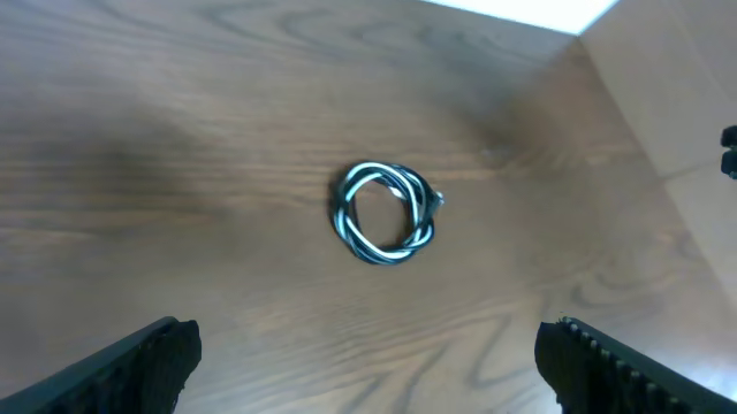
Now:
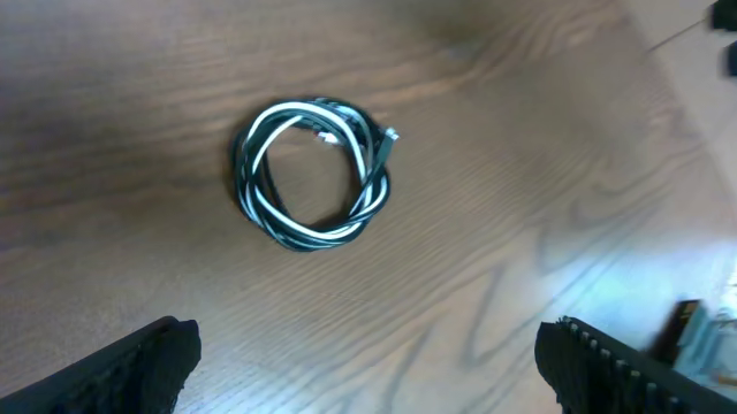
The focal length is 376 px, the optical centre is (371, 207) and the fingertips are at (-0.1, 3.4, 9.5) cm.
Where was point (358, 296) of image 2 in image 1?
[399, 305]
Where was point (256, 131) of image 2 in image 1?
[352, 176]
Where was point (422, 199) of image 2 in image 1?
[454, 250]
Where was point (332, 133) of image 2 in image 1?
[399, 190]
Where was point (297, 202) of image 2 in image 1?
[368, 230]
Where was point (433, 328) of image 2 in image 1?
[450, 346]
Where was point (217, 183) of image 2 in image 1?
[320, 204]
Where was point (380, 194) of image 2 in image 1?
[426, 236]
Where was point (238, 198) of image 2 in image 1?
[333, 217]
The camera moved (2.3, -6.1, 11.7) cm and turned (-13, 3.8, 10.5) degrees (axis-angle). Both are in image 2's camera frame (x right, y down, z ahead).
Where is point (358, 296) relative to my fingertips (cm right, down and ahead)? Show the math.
In image 1: (399, 305)
Lens distortion: small
Corrected for the turn = (399, 305) rotated by (13, -3.8, -10.5) degrees = (383, 214)
Disparity in y = 214 - 296 = -82 px
Pixels from centre = 214 - 207 = 7 px
Depth = (focal length × move down - pixels from centre × move ahead) / disparity = (376 × (-6.1) - 7 × 11.7) / (-82) = (-2293.6 - 81.9) / (-82) = -2375.5 / (-82) = 29.0 cm
Right of the camera = (x - centre x) × depth / focal length = (358 - 371) × 29.0 / 376 = -1.0 cm
Down from the camera = (y - centre y) × depth / focal length = (296 - 207) × 29.0 / 376 = 6.9 cm
From the fingertips = (right, down, depth) - fingertips = (-1.0, 6.9, 29.0) - (-0.1, 3.4, 9.5) = (-0.9, 3.5, 19.5) cm
If I closed now, would that point be between the fingertips? no
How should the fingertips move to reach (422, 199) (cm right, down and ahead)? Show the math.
In image 1: (454, 250)
Lens distortion: small
Corrected for the turn = (454, 250) rotated by (13, -3.8, -10.5) degrees = (427, 151)
Disparity in y = 151 - 199 = -48 px
Pixels from centre = 151 - 207 = -56 px
Depth = (focal length × move down - pixels from centre × move ahead) / disparity = (376 × (-6.1) - (-56) × 11.7) / (-48) = (-2293.6 - (-655.2)) / (-48) = -1638.4 / (-48) = 34.1 cm
Right of the camera = (x - centre x) × depth / focal length = (422 - 371) × 34.1 / 376 = 4.6 cm
Down from the camera = (y - centre y) × depth / focal length = (199 - 207) × 34.1 / 376 = -0.7 cm
From the fingertips = (right, down, depth) - fingertips = (4.6, -0.7, 34.1) - (-0.1, 3.4, 9.5) = (4.7, -4.1, 24.6) cm
If I closed now, would that point be between the fingertips? no
